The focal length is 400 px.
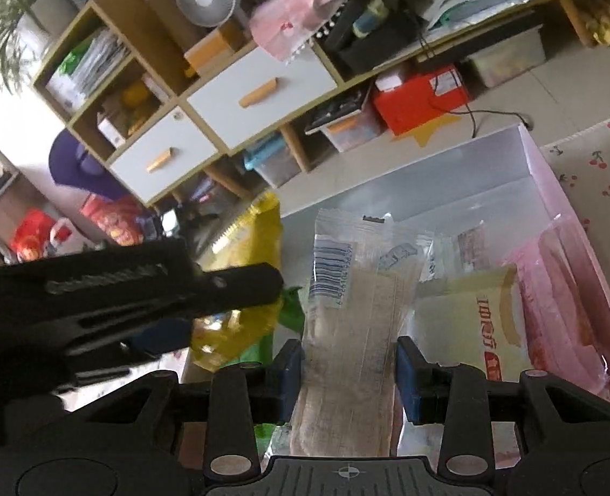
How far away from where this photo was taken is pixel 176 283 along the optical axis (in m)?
0.129

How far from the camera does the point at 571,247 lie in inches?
6.33

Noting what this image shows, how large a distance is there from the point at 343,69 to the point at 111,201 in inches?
37.01

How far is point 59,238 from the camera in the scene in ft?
4.982

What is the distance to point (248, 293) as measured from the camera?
0.549 ft

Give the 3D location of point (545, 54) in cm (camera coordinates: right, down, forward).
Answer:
(61.6, -51.6, 83.0)

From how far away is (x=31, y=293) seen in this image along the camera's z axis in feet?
0.320

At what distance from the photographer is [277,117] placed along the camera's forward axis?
1.019 m

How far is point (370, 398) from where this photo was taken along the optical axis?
123 millimetres

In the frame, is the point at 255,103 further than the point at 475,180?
Yes

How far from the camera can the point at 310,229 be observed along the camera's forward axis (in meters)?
0.308

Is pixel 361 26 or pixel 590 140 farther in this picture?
pixel 361 26

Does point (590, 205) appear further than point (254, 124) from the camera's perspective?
No

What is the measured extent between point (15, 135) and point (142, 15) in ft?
3.271

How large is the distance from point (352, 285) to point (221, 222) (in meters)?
1.208

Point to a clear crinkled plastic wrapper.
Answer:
[349, 341]

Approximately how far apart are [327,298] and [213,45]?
94.9 centimetres

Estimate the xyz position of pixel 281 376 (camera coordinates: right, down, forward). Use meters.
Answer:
(-0.006, 0.033, 0.101)
